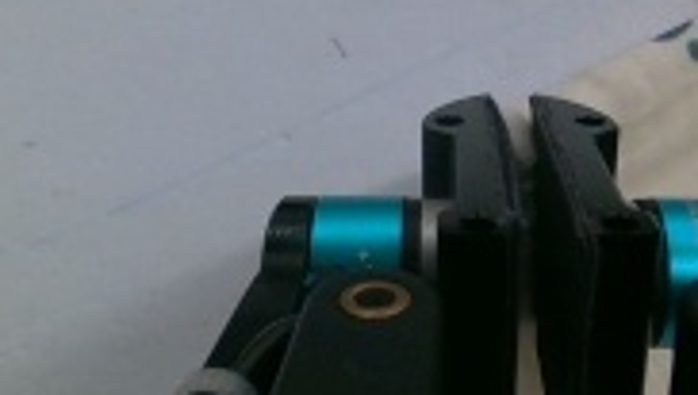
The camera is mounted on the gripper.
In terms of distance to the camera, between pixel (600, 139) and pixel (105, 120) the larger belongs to pixel (105, 120).
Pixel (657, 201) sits 8.1 centimeters from the camera.
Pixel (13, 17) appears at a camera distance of 16.2 centimeters.
